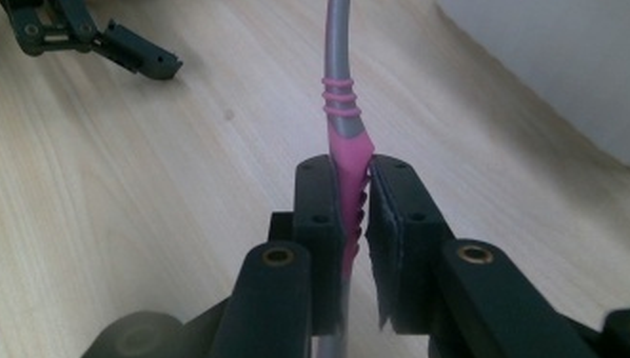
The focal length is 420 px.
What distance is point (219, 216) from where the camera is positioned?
19.8 centimetres

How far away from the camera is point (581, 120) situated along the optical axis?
0.178 meters

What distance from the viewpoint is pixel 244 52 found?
0.235 metres

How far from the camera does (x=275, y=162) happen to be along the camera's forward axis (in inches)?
8.07

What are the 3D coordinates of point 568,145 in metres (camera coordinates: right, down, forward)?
(0.115, -0.015, 0.187)

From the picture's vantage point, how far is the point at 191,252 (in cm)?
19.2

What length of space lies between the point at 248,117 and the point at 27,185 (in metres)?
0.123

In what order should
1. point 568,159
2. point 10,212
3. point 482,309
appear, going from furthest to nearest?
point 10,212
point 568,159
point 482,309

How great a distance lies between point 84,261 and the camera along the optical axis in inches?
7.75

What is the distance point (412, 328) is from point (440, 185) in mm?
118

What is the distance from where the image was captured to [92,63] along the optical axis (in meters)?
0.247

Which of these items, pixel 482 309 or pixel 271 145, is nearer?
pixel 482 309

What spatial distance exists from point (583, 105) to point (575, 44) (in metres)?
0.029

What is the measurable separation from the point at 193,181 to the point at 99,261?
57 millimetres

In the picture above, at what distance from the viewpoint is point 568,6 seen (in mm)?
148

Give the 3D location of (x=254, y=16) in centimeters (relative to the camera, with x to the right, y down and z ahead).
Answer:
(-3.7, -9.8, 24.5)

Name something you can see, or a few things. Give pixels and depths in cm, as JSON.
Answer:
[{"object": "pink toothbrush", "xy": [341, 117], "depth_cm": 8.9}]

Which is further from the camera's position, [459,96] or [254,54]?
[254,54]
